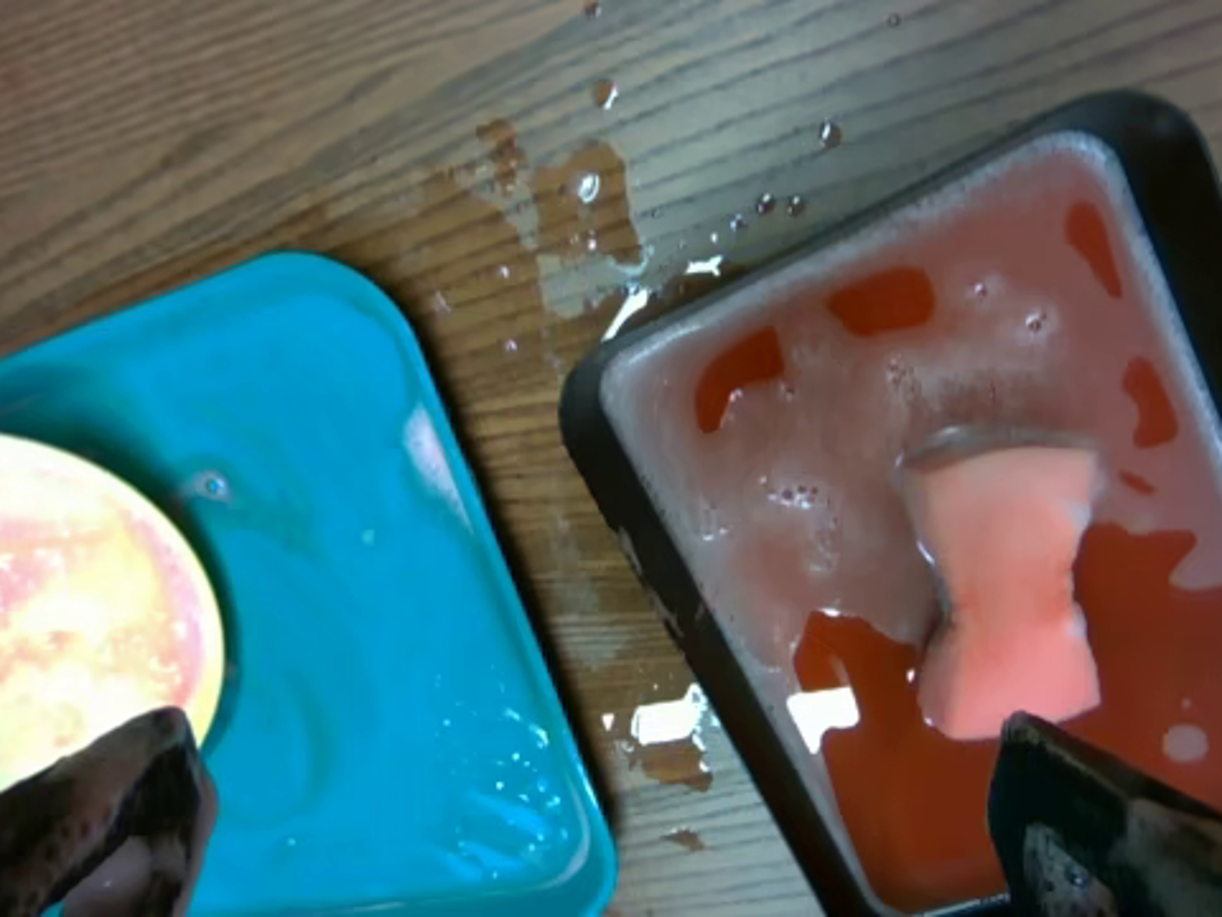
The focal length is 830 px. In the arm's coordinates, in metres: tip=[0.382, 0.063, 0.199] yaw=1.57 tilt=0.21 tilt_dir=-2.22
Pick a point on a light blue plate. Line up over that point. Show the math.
Light blue plate: at (245, 393)
Where the gripper would land: (693, 386)
Gap right in the image: about -0.173 m
Gap up in the image: about -0.011 m
Image right, in the arm's axes = (cos(yaw), sin(yaw)) = (cos(1.57), sin(1.57)) = (0.001, 1.000)
Image up, in the arm's axes = (-sin(yaw), cos(yaw)) = (-1.000, 0.001)
Move = gap right * image right + gap up * image up = -0.173 * (0.001, 1.000) + (-0.011) * (-1.000, 0.001) = (0.011, -0.173) m
Goal = tip + move = (0.382, 0.063) + (0.011, -0.173) = (0.393, -0.110) m
Length of the move = sqrt(0.011^2 + (-0.173)^2) = 0.173 m
Lined up already (within 0.02 m)? 0.173 >= 0.02, so no
